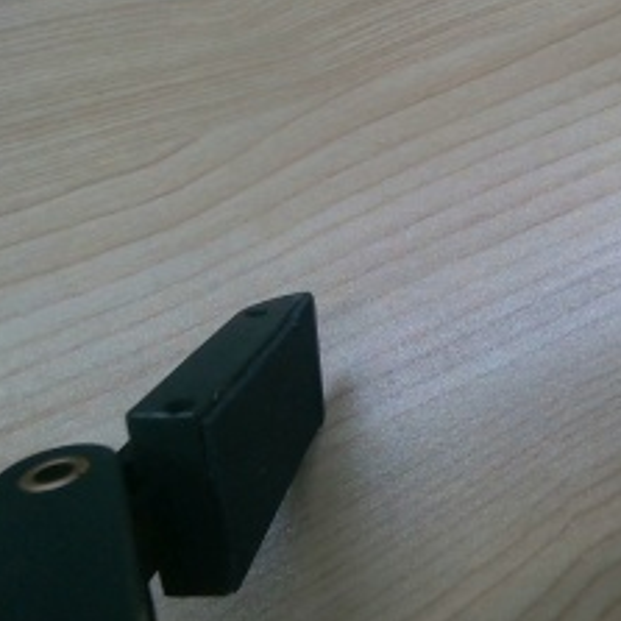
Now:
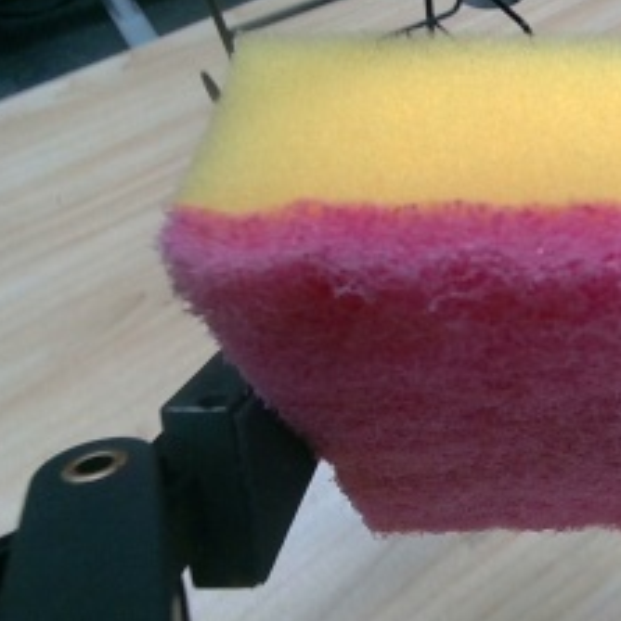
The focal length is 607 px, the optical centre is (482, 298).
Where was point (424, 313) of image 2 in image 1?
moved
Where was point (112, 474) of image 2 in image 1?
on the gripper
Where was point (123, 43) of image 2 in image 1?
out of view
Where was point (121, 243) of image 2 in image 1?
out of view
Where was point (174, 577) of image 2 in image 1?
on the gripper
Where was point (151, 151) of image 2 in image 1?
out of view
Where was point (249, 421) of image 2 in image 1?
on the gripper
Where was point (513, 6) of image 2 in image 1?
out of view
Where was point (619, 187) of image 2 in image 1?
out of view
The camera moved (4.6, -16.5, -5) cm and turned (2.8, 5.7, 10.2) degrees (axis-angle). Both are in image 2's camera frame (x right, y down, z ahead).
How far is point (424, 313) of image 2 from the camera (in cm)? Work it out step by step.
In image 1: it moved, so can't triangulate
Depth by eye: about 4.2 cm
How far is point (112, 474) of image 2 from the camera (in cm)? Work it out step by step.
In image 1: it moves with the camera, so can't triangulate
Depth by eye: about 6.2 cm
